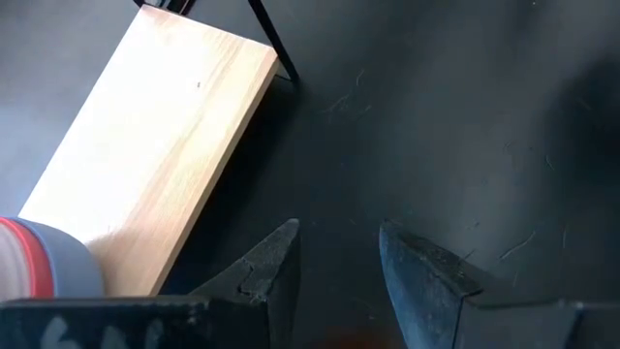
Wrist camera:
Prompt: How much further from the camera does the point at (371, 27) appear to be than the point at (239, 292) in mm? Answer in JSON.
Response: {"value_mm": 275}

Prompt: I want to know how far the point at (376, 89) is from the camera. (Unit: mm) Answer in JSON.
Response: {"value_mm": 318}

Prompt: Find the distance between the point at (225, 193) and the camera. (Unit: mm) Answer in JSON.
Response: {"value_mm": 341}

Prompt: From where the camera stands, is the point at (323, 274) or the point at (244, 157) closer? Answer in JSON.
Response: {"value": "point at (323, 274)"}

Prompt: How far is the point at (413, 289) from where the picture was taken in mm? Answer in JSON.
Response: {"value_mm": 78}

